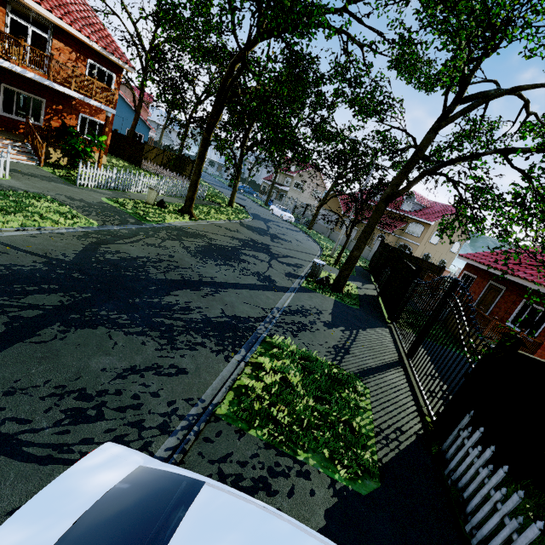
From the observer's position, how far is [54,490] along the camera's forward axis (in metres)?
2.01

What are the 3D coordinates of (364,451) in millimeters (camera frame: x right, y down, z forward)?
(1568, 3042, 4625)

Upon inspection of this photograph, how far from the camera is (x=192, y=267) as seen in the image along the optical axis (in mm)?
9422

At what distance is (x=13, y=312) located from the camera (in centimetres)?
468

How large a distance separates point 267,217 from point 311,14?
77.1 ft

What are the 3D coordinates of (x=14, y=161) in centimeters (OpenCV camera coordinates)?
(-1157, -497, 1220)

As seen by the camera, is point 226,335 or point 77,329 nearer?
point 77,329

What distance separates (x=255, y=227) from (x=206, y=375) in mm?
17344

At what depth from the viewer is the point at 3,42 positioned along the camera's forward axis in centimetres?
1133

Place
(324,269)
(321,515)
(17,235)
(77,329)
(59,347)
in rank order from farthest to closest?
1. (324,269)
2. (17,235)
3. (77,329)
4. (59,347)
5. (321,515)

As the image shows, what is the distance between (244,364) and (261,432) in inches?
61.8

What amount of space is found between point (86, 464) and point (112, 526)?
0.56 metres

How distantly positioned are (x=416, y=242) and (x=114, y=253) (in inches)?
1429

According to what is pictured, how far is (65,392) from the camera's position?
375cm

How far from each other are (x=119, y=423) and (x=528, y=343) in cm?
1446

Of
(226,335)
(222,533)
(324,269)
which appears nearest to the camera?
(222,533)

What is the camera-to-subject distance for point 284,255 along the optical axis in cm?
1647

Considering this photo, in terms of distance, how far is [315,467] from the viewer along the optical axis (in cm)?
405

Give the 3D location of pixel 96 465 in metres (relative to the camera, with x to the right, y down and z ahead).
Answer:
(-1.45, 1.59, 2.25)

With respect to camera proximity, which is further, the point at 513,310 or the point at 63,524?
the point at 513,310

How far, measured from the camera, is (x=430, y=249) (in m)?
36.8

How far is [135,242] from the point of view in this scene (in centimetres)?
961

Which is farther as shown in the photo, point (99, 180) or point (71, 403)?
point (99, 180)
